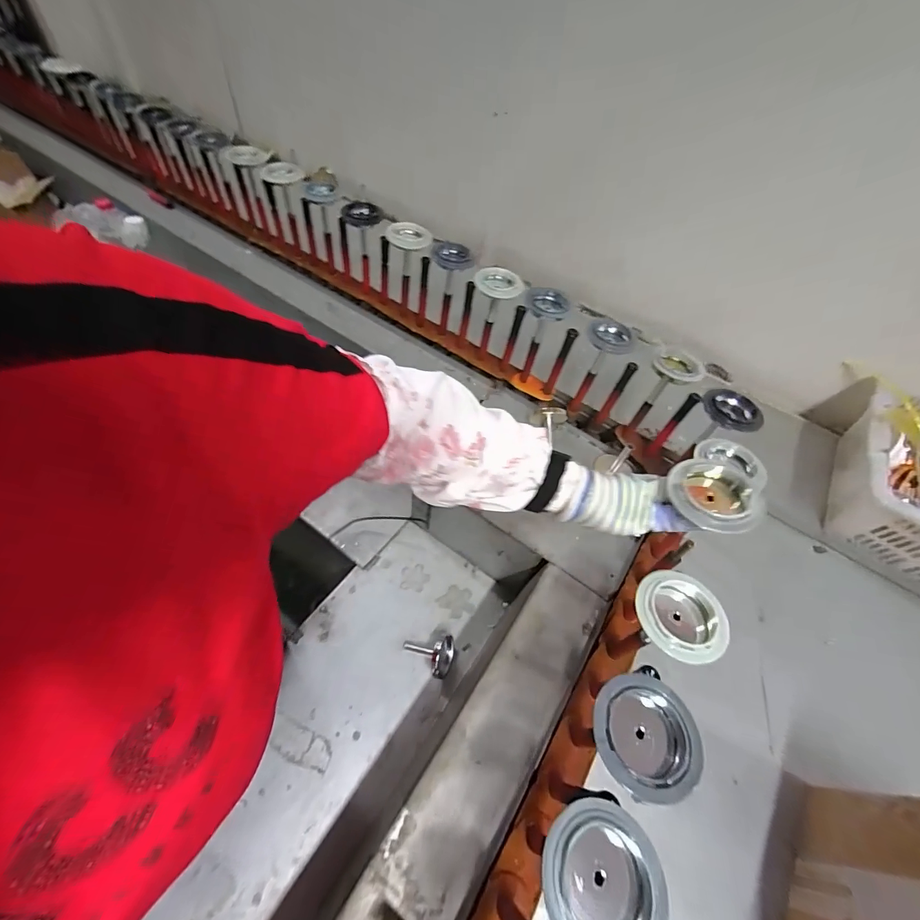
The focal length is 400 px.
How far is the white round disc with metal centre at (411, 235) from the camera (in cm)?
74.7
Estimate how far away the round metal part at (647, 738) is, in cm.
31.1
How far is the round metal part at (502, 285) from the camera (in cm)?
68.4
